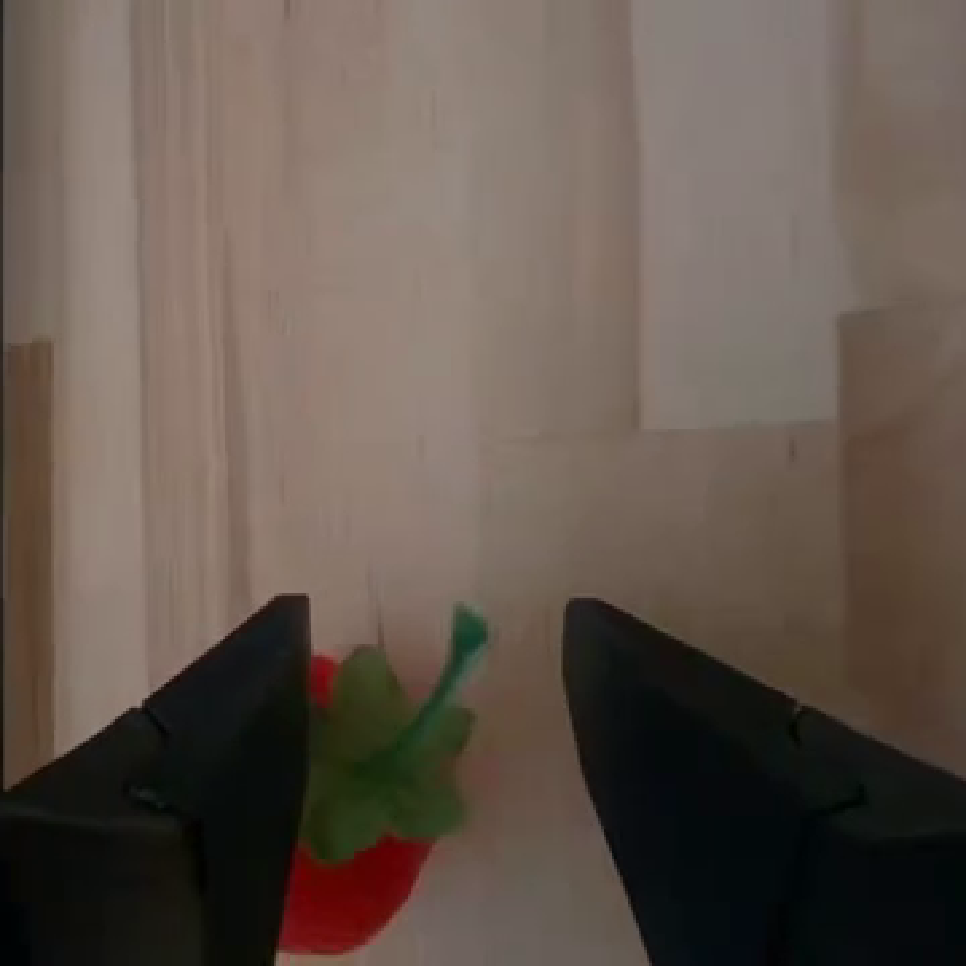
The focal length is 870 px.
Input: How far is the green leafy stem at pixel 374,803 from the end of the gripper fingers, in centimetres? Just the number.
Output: 2.1
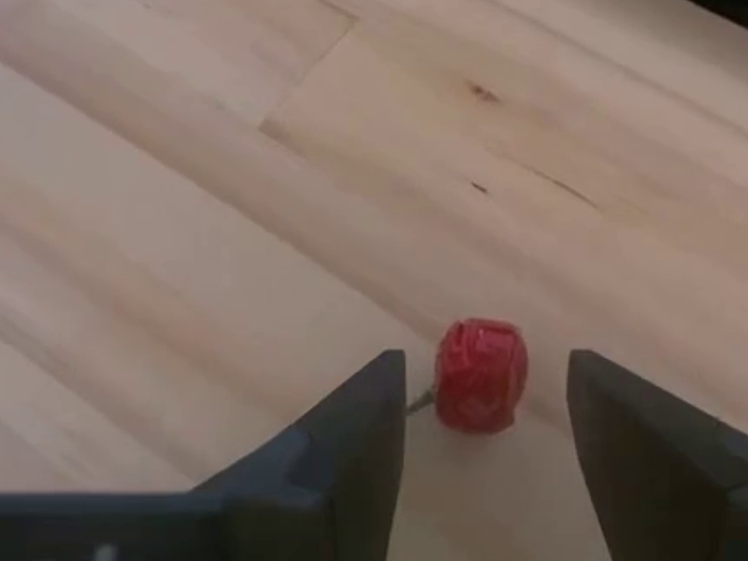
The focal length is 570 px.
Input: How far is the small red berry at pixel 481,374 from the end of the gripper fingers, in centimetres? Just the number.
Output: 0.7
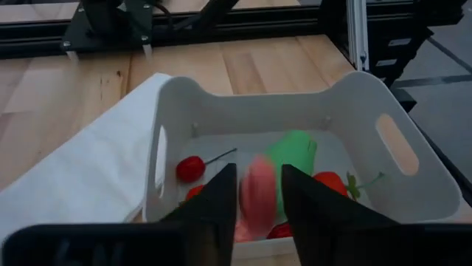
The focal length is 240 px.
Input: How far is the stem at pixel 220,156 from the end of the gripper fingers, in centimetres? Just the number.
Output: 13.6
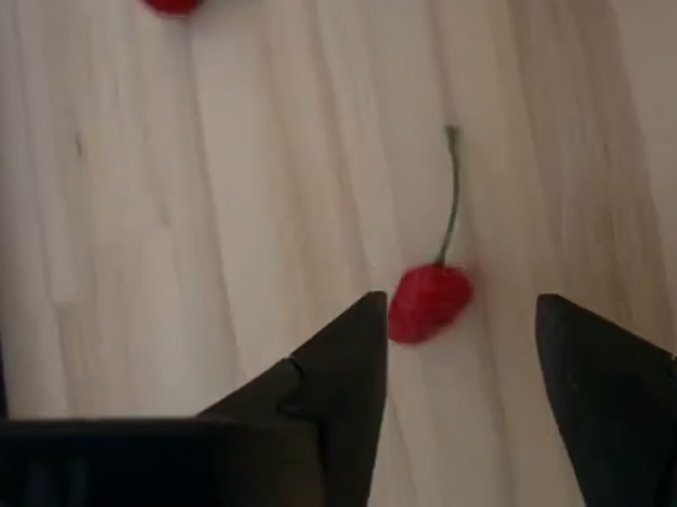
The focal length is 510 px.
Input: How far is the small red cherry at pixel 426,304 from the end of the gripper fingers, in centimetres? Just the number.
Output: 3.6
